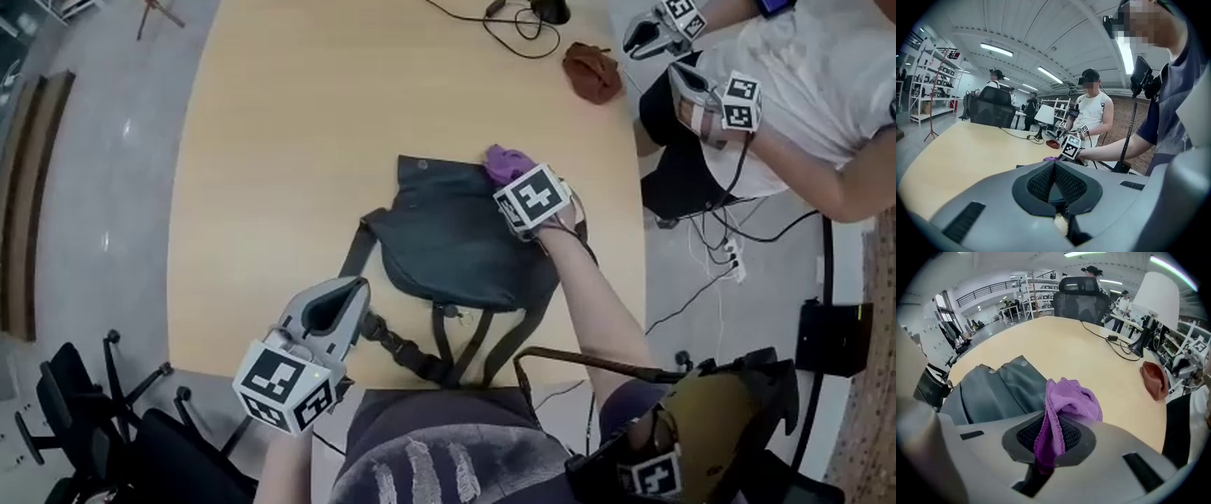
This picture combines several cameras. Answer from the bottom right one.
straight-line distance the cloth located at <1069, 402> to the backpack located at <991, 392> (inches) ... 5.3
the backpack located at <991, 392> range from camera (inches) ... 4.4
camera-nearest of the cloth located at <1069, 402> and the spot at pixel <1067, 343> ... cloth located at <1069, 402>
